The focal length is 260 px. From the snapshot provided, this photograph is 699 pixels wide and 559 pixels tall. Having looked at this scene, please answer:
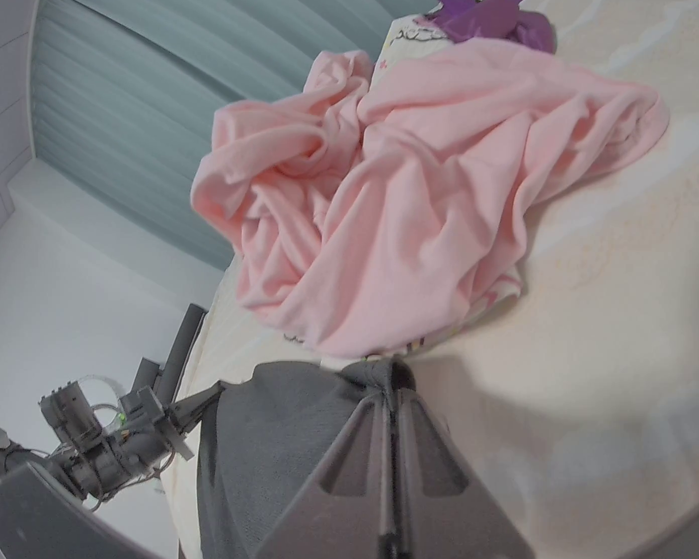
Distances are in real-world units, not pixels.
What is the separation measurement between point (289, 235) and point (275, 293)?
0.101 feet

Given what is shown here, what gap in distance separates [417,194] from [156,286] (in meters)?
2.89

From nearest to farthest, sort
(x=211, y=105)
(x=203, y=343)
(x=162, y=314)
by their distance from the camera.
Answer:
(x=203, y=343), (x=211, y=105), (x=162, y=314)

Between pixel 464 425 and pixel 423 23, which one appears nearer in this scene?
pixel 464 425

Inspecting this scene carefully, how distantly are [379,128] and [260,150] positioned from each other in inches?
2.16

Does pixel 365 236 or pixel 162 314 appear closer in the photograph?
pixel 365 236

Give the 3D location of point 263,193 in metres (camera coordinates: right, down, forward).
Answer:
(-0.040, -0.039, 0.116)

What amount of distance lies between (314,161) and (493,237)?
0.09m

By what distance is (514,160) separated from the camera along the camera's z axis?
8.0 centimetres

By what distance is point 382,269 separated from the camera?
3.61 inches

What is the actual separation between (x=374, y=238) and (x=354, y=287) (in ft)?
0.07

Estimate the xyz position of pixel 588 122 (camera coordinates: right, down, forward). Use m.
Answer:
(0.084, -0.056, 0.059)

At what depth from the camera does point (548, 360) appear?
69 millimetres

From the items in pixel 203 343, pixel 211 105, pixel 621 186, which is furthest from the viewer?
pixel 211 105

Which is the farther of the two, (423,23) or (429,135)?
(423,23)

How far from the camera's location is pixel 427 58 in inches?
4.20

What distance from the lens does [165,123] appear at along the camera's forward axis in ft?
4.55

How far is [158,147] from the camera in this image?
1537 millimetres

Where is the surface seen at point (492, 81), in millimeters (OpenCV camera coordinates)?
(61, -87, 85)

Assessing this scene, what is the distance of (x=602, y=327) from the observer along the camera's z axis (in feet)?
0.19

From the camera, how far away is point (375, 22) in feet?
2.90

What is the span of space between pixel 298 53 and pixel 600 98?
149.5 centimetres

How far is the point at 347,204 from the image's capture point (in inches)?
3.83
